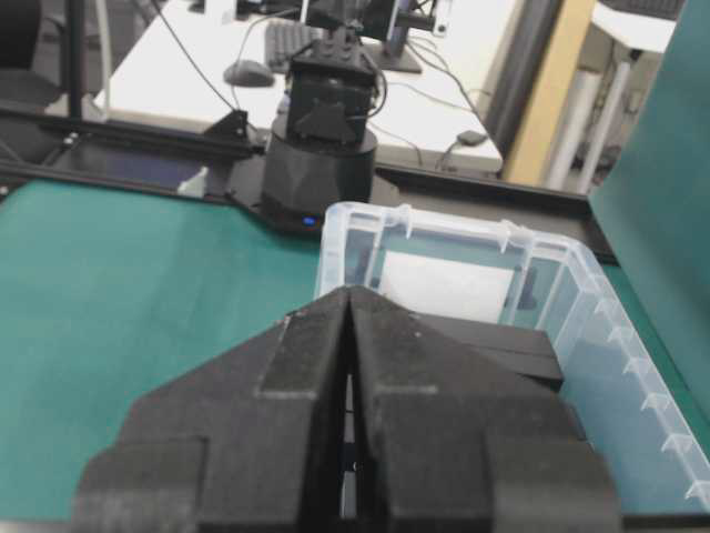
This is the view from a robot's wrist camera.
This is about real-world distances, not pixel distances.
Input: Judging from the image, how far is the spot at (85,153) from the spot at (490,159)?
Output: 592 millimetres
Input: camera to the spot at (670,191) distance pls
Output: 711 millimetres
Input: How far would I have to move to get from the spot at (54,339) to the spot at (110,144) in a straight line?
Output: 435 millimetres
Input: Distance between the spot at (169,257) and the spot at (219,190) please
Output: 158 millimetres
